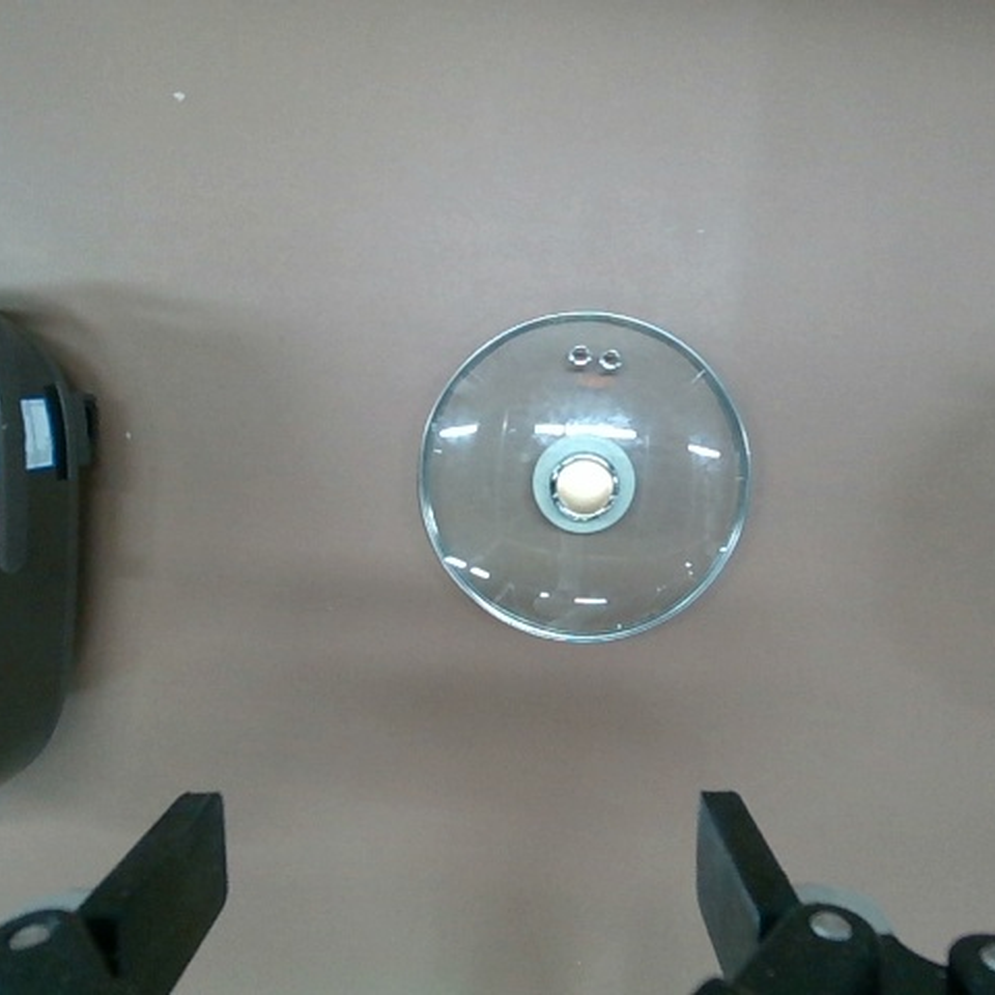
The lid at column 583, row 457 has a depth from the camera of 53.8 cm.
The lid at column 583, row 457 measures 23.7 cm across.
